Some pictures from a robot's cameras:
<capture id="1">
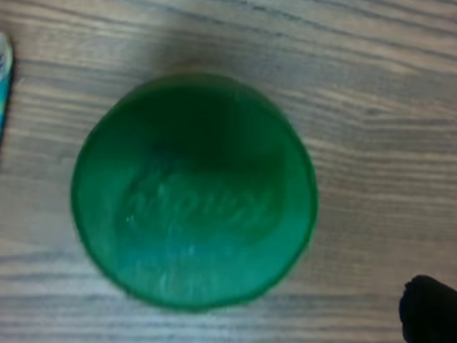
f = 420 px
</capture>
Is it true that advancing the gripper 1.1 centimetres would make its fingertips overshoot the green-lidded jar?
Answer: no
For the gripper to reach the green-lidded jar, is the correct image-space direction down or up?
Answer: up
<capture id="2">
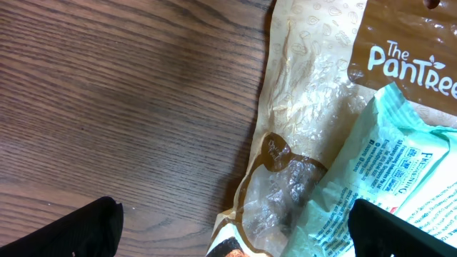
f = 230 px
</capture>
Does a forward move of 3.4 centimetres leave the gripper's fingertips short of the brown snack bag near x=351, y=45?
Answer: yes
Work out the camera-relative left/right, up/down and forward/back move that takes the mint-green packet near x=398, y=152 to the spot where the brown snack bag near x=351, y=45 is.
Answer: left by 0.6 centimetres, then up by 5.1 centimetres, then forward by 2.4 centimetres
